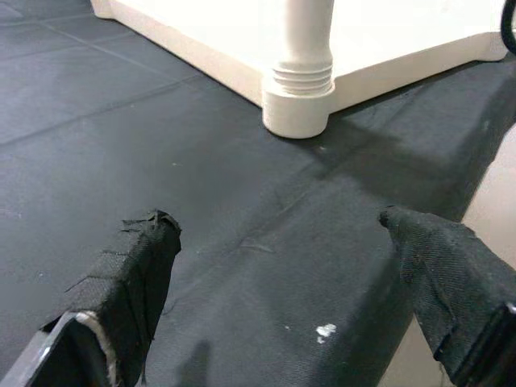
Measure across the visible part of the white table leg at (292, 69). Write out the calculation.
True size ≈ 4.2 cm
Edges: (271, 69), (331, 69)
Apparent size = 331 - 271 = 60 px
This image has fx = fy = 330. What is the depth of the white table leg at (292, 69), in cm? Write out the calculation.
Distance = focal length * true size / apparent size = 330 * 4.2 / 60 = 23.1 cm
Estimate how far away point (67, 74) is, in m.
0.35
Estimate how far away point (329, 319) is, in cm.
14.0
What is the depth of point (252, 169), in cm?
22.0
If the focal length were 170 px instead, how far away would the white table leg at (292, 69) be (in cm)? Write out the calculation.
Distance = focal length * true size / apparent size = 170 * 4.2 / 60 = 11.9 cm
